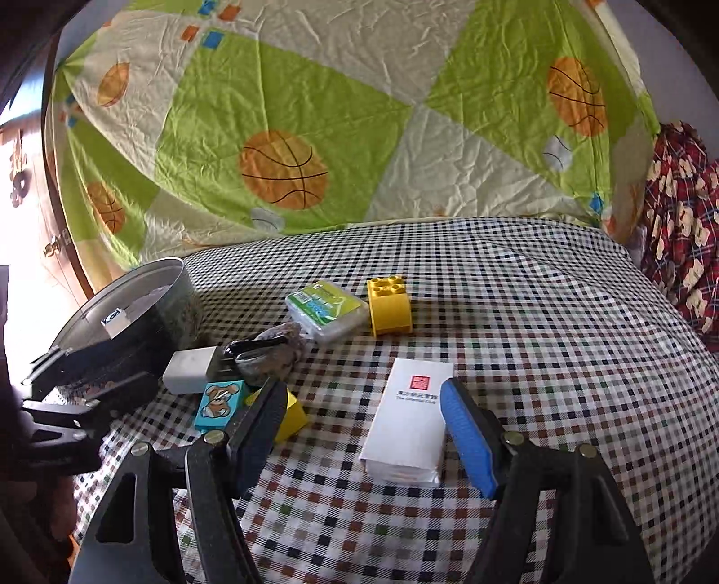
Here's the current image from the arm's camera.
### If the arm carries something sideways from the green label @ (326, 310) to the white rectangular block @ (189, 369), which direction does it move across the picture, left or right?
Left.

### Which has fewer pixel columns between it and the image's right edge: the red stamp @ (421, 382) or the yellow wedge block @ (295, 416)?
The red stamp.

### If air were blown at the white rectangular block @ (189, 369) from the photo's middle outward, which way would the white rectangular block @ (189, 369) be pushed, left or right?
Left.

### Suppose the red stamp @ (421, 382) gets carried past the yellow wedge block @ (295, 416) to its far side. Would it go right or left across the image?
Left.

